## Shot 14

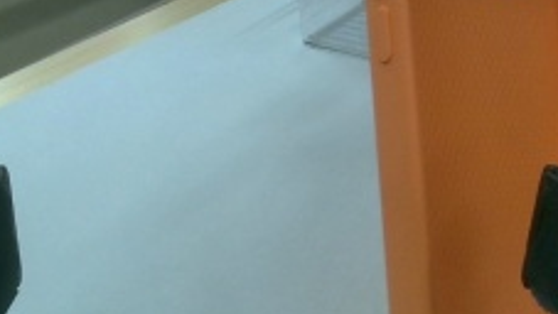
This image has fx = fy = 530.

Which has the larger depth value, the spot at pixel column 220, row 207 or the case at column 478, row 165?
The spot at pixel column 220, row 207 is the farther one.

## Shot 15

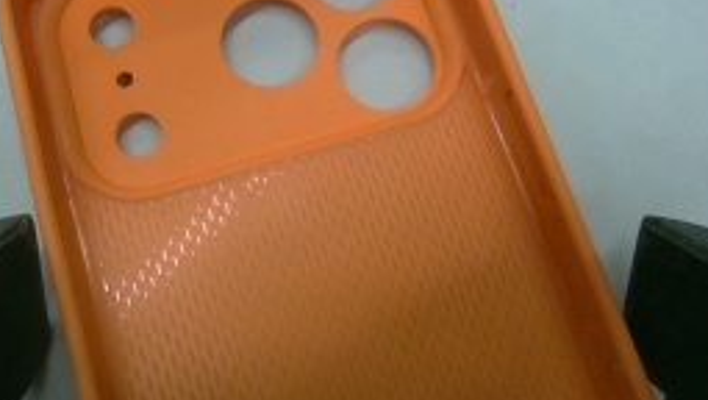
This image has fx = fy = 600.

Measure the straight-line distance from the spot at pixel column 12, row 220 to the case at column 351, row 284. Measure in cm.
Best guess: 5.0 centimetres.

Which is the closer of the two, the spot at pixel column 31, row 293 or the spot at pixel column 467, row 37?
The spot at pixel column 31, row 293 is nearer the lens.

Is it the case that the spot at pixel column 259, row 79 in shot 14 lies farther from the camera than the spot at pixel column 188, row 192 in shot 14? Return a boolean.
true

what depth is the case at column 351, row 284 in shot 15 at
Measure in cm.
The case at column 351, row 284 in shot 15 sits about 9.4 centimetres away.

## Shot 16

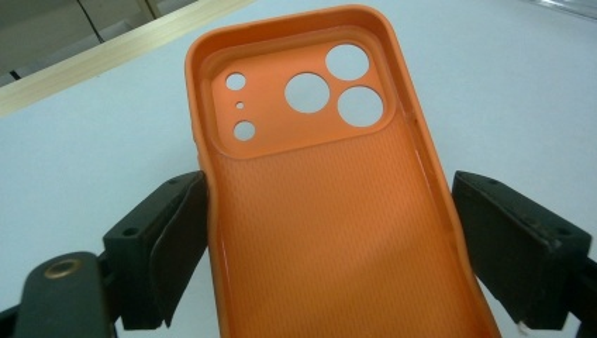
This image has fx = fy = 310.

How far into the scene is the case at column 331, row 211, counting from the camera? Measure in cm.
Roughly 8.8 centimetres.

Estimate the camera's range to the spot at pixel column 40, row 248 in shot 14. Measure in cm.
Close to 23.9 centimetres.

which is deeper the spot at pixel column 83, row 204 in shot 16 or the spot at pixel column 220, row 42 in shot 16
The spot at pixel column 83, row 204 in shot 16 is deeper.

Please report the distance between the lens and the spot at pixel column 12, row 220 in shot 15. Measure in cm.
About 7.4 centimetres.

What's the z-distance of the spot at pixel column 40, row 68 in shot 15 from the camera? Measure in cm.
About 9.2 centimetres.

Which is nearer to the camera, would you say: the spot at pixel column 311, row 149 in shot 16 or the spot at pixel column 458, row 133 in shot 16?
The spot at pixel column 311, row 149 in shot 16, I think.

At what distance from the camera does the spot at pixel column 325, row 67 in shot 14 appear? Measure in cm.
35.4 centimetres.

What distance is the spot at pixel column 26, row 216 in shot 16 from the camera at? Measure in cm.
19.7 centimetres from the camera.

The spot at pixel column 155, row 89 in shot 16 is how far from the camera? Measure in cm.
Looks like 25.7 centimetres.

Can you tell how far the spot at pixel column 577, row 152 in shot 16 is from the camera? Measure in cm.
I'd estimate 18.4 centimetres.

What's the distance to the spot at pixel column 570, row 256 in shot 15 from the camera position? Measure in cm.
Around 9.6 centimetres.

